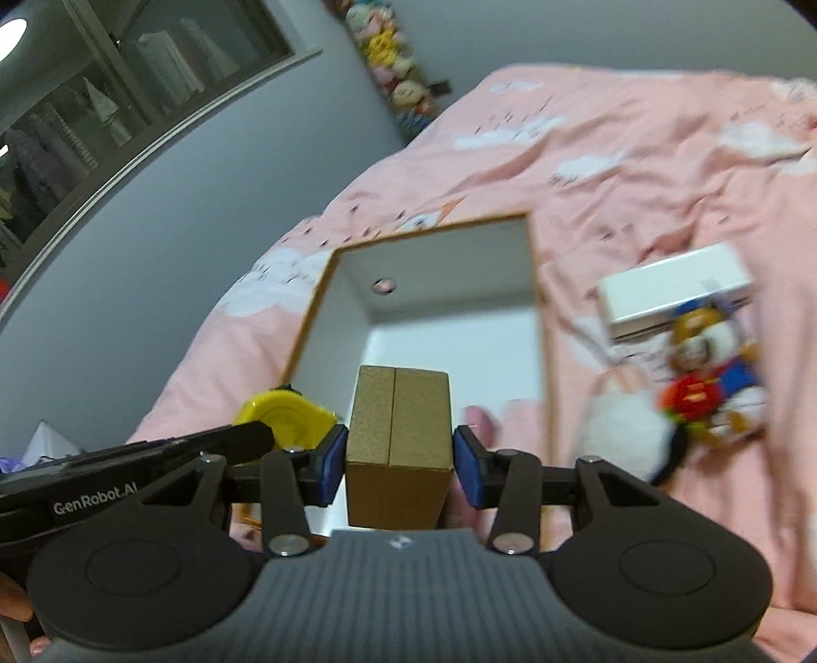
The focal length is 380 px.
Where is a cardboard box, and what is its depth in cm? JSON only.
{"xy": [398, 452], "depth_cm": 12.5}
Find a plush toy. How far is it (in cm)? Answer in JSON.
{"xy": [716, 401], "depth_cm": 21.9}
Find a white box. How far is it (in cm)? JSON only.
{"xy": [463, 311], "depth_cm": 45.6}
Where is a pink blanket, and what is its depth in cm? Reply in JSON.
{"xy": [628, 169], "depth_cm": 43.2}
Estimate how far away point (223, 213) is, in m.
1.345
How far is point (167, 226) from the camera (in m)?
1.167
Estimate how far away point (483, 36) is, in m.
1.483
